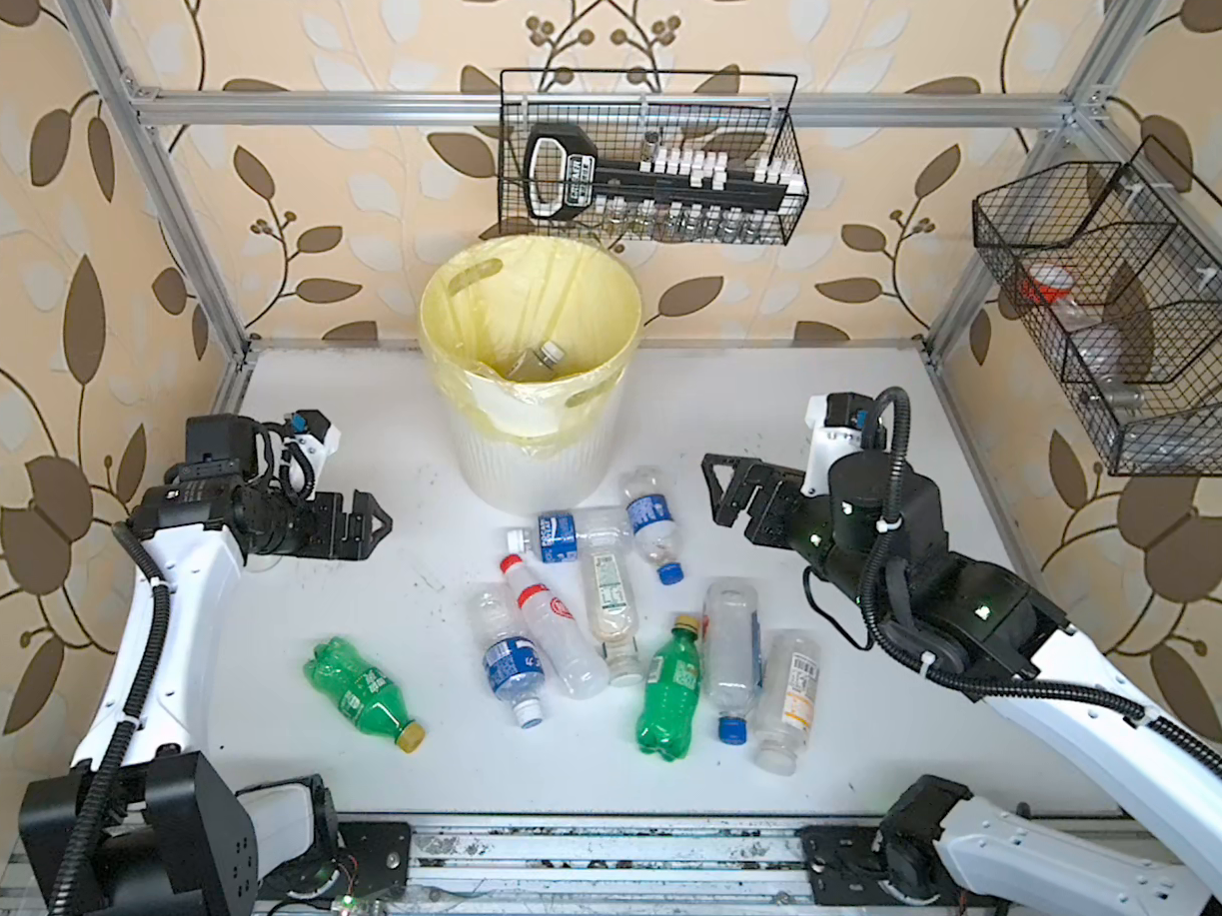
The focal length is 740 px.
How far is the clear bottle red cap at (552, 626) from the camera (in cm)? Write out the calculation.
Edges: (514, 553), (591, 700)
Real size ≈ 20.7 cm
Size in the image = sqrt((591 - 514)^2 + (700 - 553)^2) = 166 px
Distance = focal length * real size / size in the image = 740 * 20.7 / 166 = 92.3 cm
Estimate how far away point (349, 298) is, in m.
1.20
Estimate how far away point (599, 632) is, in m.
0.91
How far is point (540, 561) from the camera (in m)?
0.95
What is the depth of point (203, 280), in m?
1.14
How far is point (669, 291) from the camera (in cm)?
118.0
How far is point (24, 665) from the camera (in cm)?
78.4
